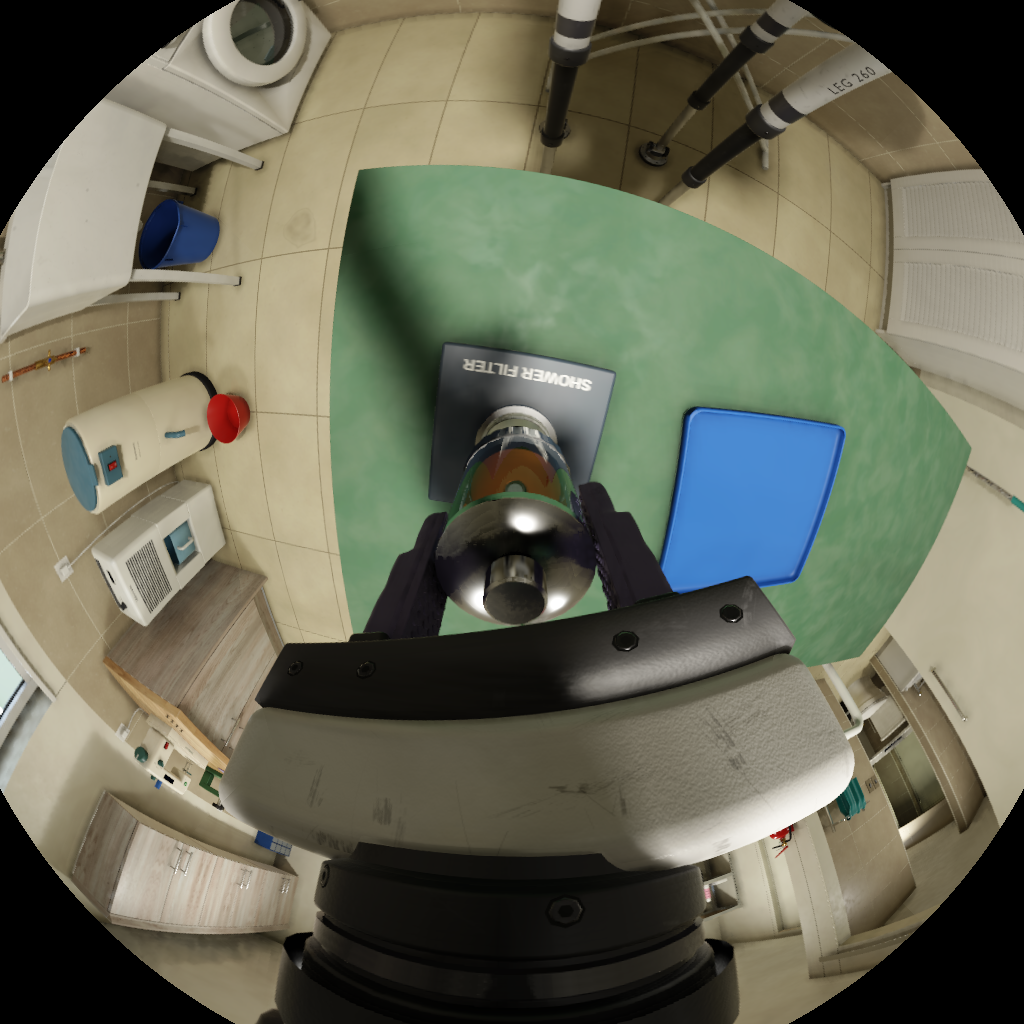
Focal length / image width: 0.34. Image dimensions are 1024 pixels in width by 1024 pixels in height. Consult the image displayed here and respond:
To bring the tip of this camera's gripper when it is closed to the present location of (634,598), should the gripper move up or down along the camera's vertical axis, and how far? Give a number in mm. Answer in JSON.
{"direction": "down", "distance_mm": 19}

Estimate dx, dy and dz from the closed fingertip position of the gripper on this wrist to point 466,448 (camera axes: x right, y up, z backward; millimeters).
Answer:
(-37, 52, -114)

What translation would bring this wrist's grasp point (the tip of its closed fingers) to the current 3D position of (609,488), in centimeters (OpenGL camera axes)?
(8.3, 2.3, -14.4)

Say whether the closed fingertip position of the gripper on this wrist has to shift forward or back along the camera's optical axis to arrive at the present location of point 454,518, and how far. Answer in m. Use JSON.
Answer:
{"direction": "back", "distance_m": 0.041}

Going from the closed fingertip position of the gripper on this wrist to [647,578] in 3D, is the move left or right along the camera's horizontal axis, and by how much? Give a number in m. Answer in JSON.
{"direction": "right", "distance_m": 0.033}

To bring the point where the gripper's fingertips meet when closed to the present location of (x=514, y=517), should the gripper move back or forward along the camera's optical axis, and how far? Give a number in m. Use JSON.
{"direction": "back", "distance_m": 0.046}

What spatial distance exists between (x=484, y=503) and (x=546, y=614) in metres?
0.048

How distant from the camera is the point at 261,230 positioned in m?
0.738

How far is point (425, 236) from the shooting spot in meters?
0.201

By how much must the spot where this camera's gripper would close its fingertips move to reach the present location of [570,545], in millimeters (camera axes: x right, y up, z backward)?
(17, -8, 42)

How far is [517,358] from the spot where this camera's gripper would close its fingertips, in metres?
0.138

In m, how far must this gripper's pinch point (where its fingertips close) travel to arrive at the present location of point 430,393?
0.159

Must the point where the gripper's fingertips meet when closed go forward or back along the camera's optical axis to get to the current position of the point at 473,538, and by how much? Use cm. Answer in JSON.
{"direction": "back", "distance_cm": 4.4}

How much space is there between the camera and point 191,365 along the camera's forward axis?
37.68 inches

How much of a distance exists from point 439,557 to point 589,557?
0.166 feet

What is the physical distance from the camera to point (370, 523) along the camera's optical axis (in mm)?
318

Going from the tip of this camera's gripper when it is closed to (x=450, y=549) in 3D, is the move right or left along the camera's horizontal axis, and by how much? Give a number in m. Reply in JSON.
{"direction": "left", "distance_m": 0.022}

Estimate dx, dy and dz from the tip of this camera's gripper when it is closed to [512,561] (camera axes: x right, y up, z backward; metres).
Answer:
(-0.002, -0.013, 0.045)

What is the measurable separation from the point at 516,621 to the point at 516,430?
0.328ft

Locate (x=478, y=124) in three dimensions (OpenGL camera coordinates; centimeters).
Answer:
(-10.6, 122.2, -61.1)
